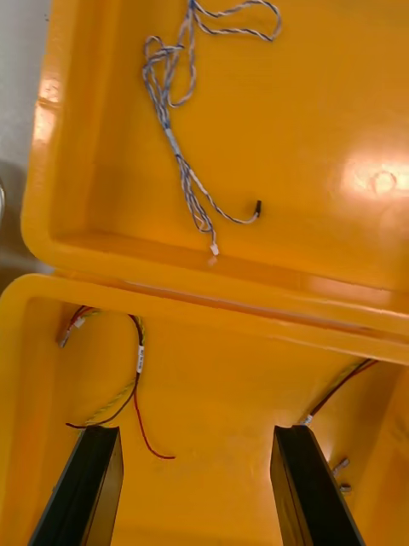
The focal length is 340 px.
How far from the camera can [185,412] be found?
29.9 centimetres

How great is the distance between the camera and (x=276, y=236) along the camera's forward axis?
10.69 inches

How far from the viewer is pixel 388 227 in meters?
0.273

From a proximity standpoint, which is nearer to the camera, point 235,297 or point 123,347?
point 235,297

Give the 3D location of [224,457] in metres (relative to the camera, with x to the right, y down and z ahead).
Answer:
(0.025, 0.171, 0.309)

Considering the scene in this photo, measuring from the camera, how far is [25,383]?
23.4cm

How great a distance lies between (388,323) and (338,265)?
0.069 m

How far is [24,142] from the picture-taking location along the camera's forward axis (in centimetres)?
25.4

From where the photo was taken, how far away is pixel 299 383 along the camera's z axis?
298 mm

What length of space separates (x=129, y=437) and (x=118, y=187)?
0.218m

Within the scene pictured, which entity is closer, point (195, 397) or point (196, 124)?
point (196, 124)

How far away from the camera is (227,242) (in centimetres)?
27.1

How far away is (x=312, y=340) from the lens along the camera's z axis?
0.222m

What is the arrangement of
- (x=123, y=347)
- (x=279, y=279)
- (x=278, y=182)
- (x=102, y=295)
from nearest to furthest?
(x=102, y=295) → (x=279, y=279) → (x=278, y=182) → (x=123, y=347)

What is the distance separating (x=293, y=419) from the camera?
0.999 feet

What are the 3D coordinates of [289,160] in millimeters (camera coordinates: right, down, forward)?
(71, -87, 260)

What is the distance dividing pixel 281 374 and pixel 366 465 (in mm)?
128

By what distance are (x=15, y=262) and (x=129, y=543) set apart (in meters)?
0.290

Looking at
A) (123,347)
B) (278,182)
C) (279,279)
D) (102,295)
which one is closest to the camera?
(102,295)

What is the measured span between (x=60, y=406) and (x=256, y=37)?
33.5 centimetres

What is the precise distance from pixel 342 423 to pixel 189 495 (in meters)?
0.158

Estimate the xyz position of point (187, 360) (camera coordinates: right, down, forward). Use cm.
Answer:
(-0.8, 7.5, 29.0)

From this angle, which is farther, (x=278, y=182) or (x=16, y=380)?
(x=278, y=182)
